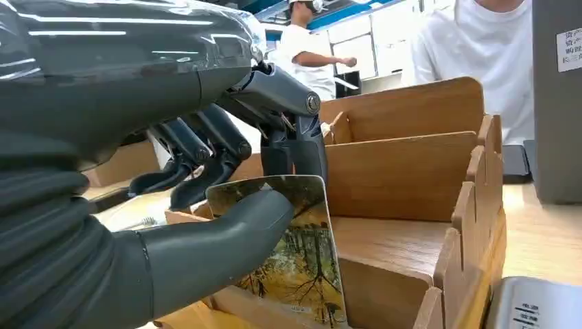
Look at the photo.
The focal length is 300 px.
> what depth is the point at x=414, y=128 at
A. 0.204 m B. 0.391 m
A. 0.204 m
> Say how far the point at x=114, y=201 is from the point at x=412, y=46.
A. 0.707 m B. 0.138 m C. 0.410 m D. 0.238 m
A. 0.707 m
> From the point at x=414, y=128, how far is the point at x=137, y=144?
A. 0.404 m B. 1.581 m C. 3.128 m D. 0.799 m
D. 0.799 m
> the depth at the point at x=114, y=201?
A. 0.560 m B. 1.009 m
A. 0.560 m
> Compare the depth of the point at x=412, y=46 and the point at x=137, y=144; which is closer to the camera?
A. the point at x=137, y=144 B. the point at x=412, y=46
B. the point at x=412, y=46
